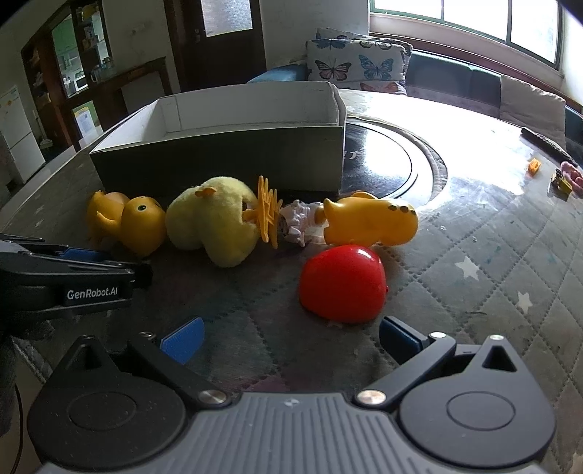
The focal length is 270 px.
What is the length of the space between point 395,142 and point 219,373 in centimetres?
35.2

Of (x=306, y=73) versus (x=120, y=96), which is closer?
(x=306, y=73)

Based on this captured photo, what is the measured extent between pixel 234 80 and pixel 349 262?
2.436 m

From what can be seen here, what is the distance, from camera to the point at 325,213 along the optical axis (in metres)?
0.189

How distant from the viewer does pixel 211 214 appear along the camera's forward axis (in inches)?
6.87

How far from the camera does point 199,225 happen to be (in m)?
0.182

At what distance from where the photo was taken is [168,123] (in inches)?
15.03

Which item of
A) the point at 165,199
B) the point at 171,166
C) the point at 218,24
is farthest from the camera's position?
the point at 218,24

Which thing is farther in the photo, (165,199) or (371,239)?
(165,199)

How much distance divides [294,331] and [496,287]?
0.526 feet

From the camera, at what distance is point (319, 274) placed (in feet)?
0.537

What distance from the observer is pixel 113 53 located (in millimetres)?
1700

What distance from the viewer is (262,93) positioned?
1.148 feet

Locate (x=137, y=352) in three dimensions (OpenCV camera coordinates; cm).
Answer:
(-4.8, 3.1, 7.0)

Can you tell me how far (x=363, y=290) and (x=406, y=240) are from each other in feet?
0.194

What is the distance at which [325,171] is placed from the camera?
242 mm

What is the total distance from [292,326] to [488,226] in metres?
0.208

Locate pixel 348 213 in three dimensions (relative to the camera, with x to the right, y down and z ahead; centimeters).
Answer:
(4.0, -2.7, 18.3)

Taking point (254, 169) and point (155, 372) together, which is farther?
point (254, 169)

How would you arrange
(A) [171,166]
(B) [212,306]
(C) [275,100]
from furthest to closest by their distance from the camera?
1. (C) [275,100]
2. (A) [171,166]
3. (B) [212,306]

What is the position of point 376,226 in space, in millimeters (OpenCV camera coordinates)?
(58, -18, 180)

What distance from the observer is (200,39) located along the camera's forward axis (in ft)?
5.829

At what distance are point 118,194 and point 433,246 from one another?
0.909 feet
